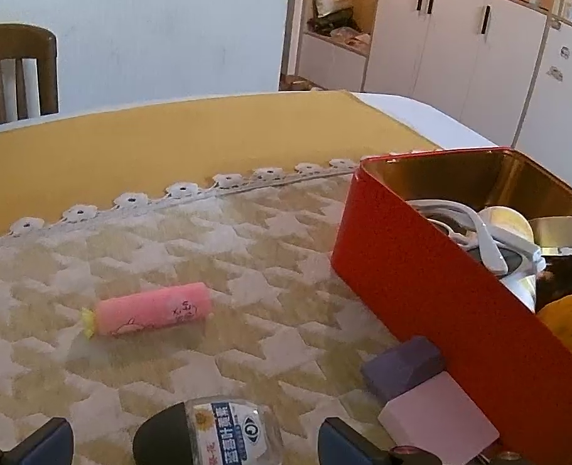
How long would a straight line from the surface at 181,193 to the surface at 41,157 be (inches)? Digits only.
5
whats closer to the camera the surface at 237,145 or the surface at 37,368
surface at 37,368
Assess if the surface at 181,193 is at a larger distance from the camera than the surface at 270,352. Answer yes or no.
yes
Depth estimate for the surface at 41,157, please. Measure in inches. Digits only.
13
